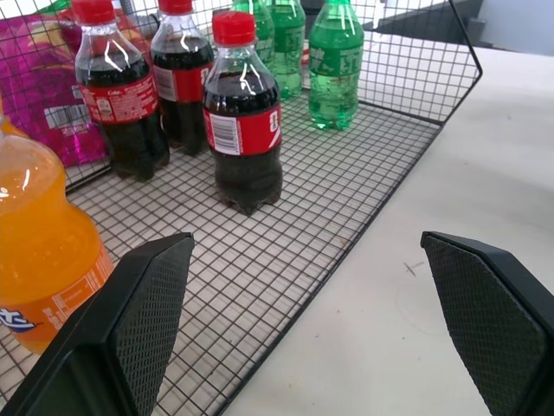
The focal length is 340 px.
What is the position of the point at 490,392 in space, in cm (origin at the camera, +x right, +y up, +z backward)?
(4.7, -3.9, -7.3)

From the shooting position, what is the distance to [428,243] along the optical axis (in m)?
0.10

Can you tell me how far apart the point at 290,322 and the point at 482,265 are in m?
0.17

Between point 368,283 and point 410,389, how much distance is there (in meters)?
0.07

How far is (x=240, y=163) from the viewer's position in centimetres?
26.9

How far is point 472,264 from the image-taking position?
0.08 meters

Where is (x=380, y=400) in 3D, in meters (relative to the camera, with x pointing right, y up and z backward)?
(0.059, -0.107, -0.189)

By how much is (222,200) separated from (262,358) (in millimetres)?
161

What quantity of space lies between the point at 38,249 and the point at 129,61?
0.19m

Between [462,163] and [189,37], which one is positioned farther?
[462,163]

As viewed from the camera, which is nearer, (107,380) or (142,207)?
(107,380)

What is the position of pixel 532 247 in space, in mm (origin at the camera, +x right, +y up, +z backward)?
(211, -30, -274)

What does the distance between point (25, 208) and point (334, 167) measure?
28.1 cm

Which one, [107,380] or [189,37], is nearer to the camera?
[107,380]

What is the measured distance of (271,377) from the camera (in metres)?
0.20

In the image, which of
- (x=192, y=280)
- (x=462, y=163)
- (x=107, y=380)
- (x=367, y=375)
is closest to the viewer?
(x=107, y=380)

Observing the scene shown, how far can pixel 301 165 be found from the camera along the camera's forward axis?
369 mm

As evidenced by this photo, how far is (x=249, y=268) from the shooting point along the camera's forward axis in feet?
0.86

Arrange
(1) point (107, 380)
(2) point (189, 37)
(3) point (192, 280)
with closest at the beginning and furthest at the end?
1. (1) point (107, 380)
2. (3) point (192, 280)
3. (2) point (189, 37)

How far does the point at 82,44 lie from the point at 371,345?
0.31 m

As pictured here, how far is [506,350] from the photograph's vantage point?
6.7cm

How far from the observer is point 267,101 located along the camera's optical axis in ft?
0.82

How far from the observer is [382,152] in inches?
15.19
